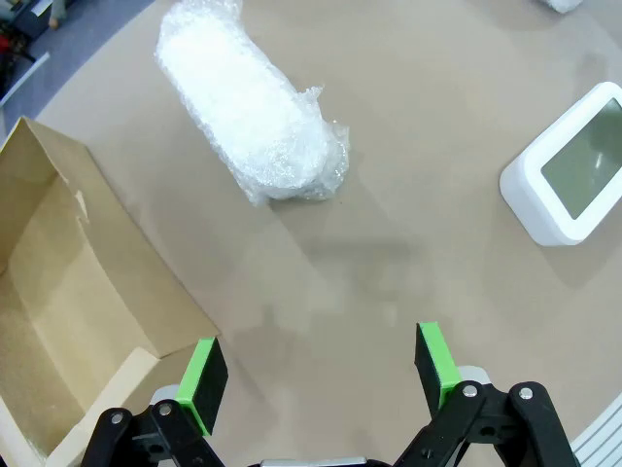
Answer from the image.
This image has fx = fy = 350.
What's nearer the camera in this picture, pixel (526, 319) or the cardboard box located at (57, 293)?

Pixel (526, 319).

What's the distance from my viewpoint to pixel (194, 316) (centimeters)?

24.3 centimeters.

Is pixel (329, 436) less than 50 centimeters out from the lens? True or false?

True.

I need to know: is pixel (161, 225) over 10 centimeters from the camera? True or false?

True.

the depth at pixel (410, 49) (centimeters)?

25.5 centimeters.

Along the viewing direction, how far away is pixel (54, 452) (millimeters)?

175 millimeters.

